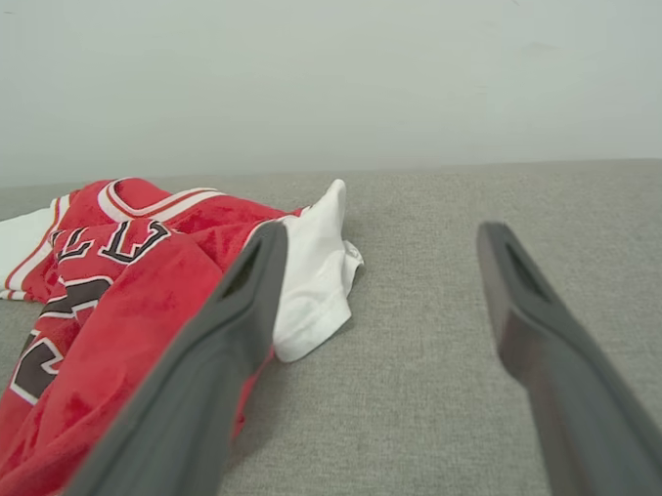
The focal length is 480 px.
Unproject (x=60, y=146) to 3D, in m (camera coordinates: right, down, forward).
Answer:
(-0.391, -0.148, 0.712)

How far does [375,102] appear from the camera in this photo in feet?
1.956

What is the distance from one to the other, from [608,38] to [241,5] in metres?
0.434

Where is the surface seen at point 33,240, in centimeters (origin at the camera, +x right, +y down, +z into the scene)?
(-25.1, -0.7, 42.4)

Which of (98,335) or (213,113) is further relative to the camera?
(213,113)

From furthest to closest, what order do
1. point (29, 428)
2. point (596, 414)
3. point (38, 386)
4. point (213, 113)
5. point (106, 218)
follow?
point (213, 113) > point (106, 218) > point (38, 386) > point (29, 428) > point (596, 414)

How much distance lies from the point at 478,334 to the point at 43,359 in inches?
9.51

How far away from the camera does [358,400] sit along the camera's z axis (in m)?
0.257

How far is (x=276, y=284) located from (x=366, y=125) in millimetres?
550

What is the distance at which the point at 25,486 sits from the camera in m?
0.197

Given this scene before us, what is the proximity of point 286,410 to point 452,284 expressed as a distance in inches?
5.14

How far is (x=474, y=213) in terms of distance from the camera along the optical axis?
0.376 meters

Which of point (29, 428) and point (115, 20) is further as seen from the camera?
point (115, 20)

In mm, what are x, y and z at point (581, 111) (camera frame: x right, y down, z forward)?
(314, -172, 562)

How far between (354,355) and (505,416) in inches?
3.41

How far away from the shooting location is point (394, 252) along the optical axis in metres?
0.347

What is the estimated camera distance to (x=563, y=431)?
6.6cm

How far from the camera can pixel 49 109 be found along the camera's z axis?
67.9 centimetres

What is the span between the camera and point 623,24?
495mm

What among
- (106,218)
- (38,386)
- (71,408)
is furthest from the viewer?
(106,218)

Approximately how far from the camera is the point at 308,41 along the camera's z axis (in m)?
0.566

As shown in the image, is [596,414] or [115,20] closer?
[596,414]

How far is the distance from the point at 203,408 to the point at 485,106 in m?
0.585
